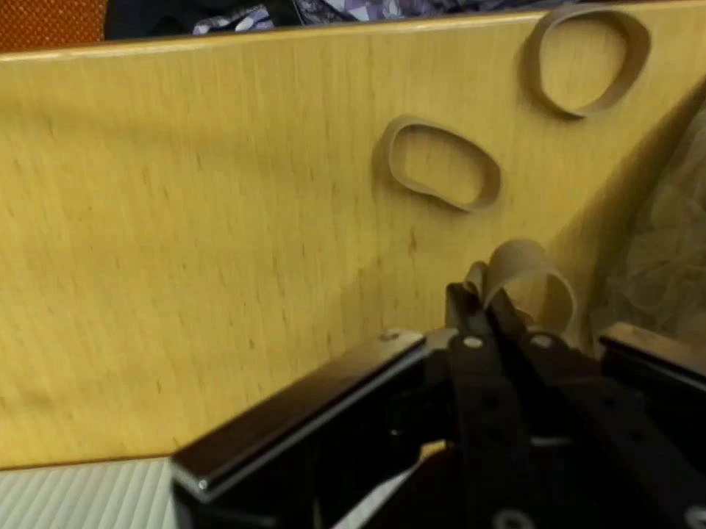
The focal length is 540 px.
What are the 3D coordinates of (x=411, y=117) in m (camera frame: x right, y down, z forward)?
(0.022, -0.055, 0.201)

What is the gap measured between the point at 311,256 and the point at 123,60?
0.096 metres

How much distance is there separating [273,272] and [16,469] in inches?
6.17

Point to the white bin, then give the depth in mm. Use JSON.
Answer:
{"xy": [65, 500], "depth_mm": 242}

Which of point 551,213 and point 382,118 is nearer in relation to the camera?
point 382,118

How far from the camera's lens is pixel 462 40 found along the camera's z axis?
192mm

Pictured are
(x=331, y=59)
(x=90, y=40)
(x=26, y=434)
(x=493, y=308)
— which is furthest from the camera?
(x=90, y=40)

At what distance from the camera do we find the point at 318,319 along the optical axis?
23.8 cm

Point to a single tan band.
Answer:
(520, 255)

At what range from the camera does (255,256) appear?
222mm

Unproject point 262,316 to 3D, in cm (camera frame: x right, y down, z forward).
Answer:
(-3.9, 2.2, 23.4)

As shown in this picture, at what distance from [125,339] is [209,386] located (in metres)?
0.041

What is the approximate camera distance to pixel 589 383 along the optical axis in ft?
0.330

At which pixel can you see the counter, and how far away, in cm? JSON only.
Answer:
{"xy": [174, 257], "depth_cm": 21.9}

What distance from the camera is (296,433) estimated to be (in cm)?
9.5

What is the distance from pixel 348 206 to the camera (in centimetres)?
21.6

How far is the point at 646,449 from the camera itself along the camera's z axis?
80 mm

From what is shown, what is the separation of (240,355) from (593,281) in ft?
0.539

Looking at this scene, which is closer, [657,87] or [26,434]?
[657,87]

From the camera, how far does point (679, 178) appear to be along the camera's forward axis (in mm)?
194
